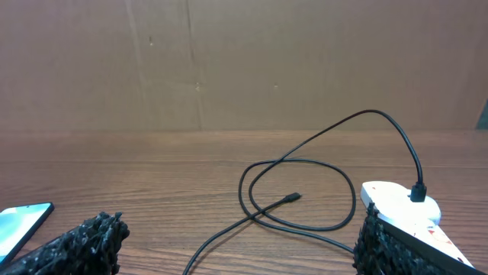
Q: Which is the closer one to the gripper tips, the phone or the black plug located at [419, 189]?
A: The black plug.
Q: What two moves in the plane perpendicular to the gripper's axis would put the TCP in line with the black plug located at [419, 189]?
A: 202 mm right and 100 mm down.
